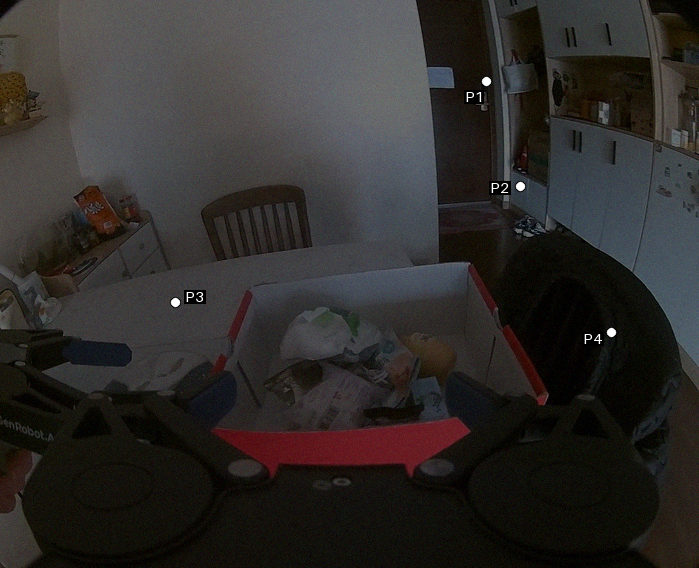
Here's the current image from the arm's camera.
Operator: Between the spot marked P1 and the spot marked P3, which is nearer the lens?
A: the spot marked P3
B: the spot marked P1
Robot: A
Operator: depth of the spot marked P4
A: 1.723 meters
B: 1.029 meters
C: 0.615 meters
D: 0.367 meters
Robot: D
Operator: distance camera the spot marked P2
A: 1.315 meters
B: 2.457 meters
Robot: B
